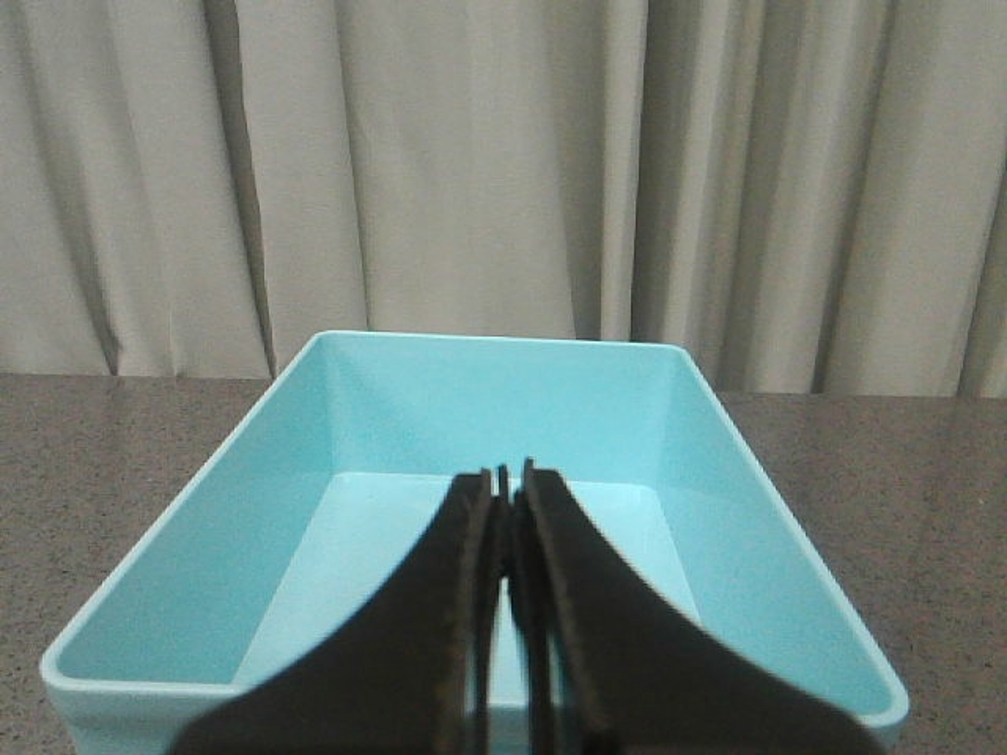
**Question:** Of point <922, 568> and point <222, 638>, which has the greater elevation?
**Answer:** point <222, 638>

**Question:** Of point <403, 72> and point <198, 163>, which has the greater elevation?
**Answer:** point <403, 72>

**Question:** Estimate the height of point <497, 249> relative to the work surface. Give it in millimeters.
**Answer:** 128

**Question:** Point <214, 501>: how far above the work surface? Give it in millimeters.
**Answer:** 89

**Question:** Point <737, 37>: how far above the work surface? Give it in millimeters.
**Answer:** 305

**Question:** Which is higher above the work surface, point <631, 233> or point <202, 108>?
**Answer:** point <202, 108>

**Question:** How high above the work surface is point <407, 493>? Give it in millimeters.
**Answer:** 0

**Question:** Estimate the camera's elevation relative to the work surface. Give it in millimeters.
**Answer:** 260

